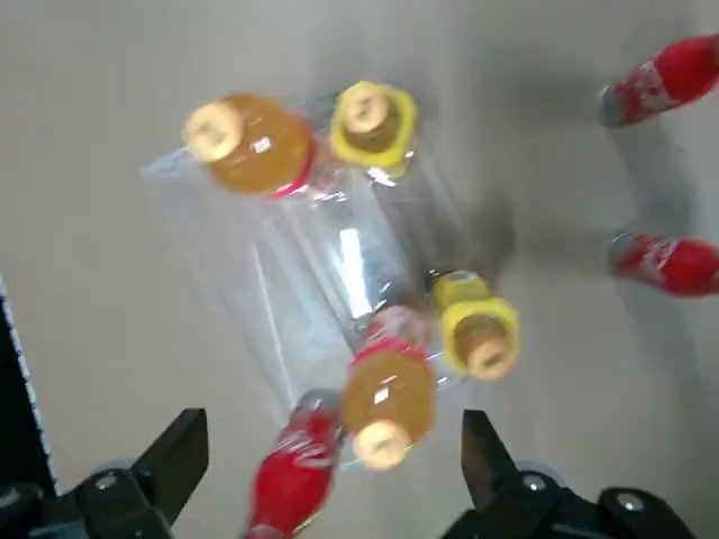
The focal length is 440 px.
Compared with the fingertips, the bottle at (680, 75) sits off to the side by 26.3 cm to the right.
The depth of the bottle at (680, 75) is 35.0 cm.
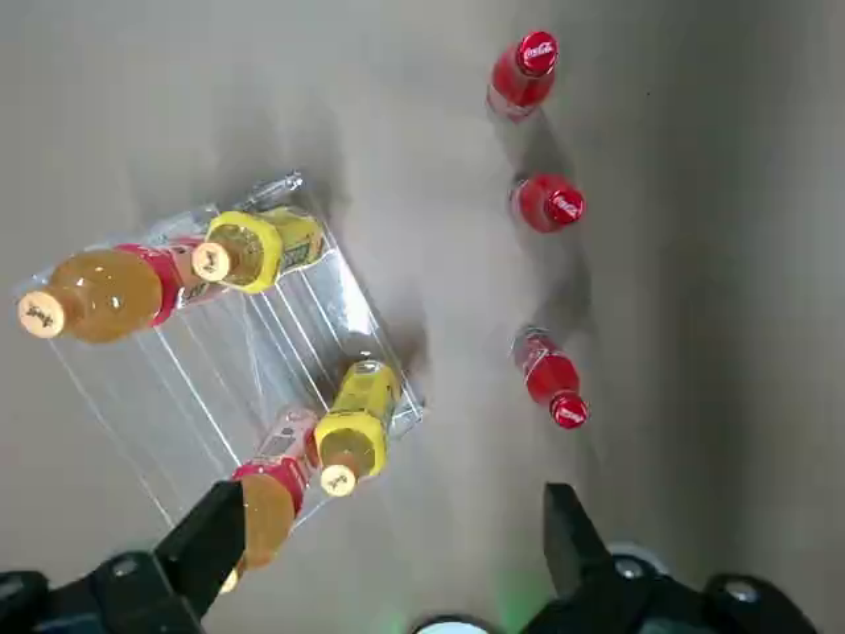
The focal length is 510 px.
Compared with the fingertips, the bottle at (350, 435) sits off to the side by 6.0 cm to the left.
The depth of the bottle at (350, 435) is 44.1 cm.
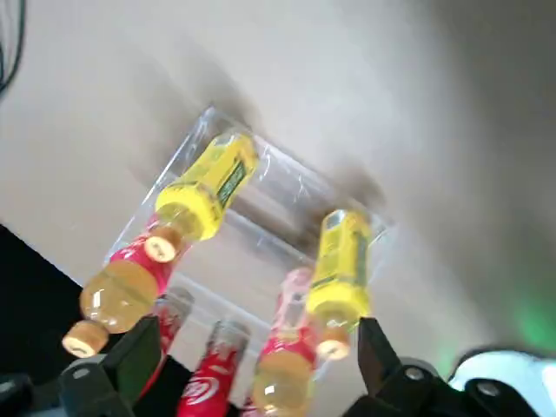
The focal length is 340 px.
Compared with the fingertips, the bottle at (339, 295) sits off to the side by 6.8 cm to the right.
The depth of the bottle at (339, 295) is 35.4 cm.
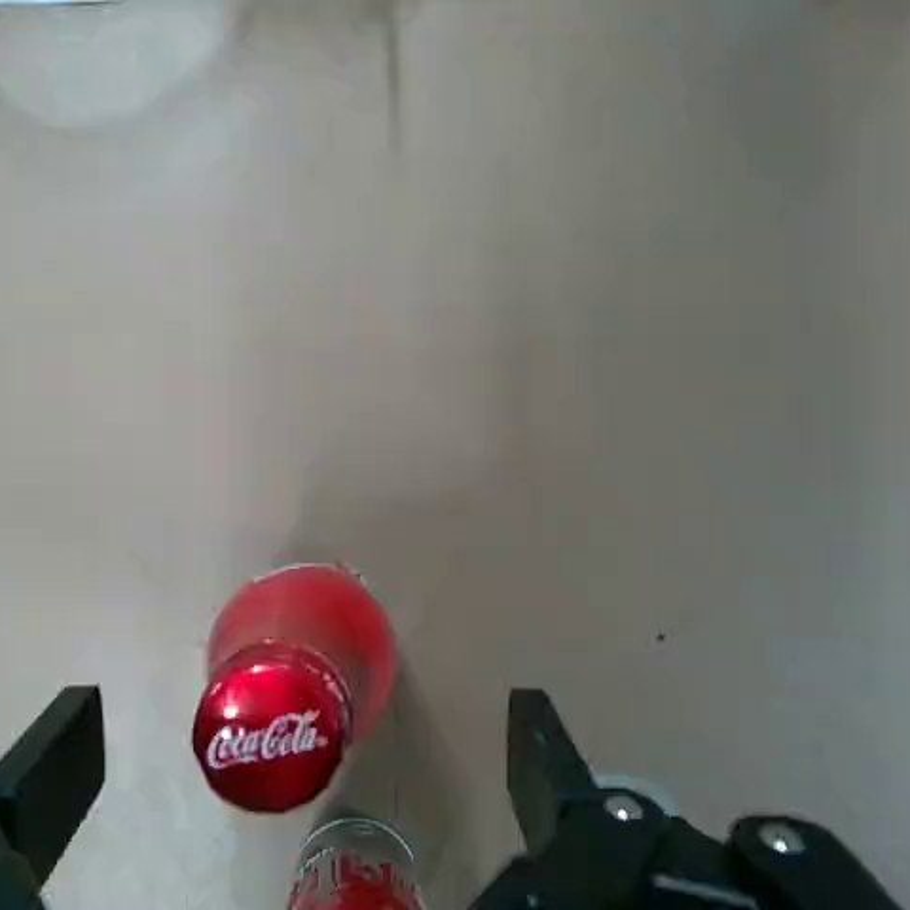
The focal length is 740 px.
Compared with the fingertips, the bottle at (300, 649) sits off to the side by 0.1 cm to the left.
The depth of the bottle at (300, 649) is 14.6 cm.
